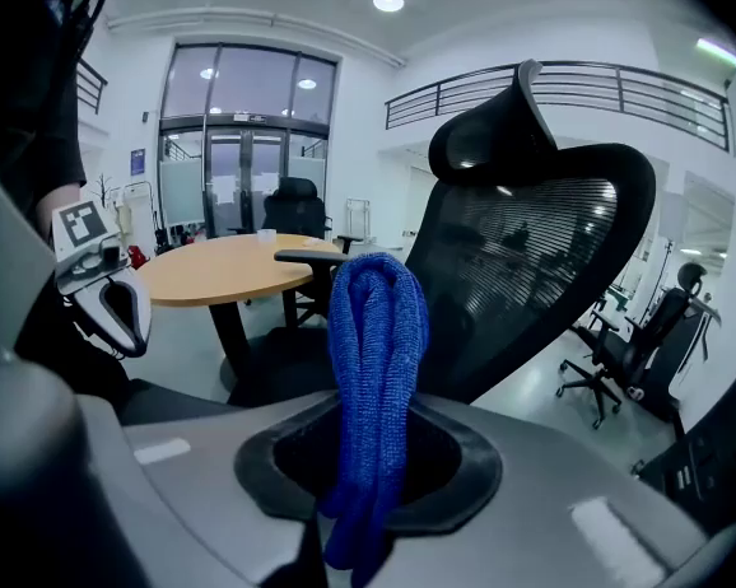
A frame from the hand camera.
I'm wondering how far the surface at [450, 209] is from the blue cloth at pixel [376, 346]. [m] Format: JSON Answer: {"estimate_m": 0.406}
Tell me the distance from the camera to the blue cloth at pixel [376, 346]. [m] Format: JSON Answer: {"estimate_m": 0.088}
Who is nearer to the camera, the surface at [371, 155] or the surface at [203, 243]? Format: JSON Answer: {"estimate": "surface at [203, 243]"}
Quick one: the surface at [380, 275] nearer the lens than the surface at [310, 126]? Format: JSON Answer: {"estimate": true}
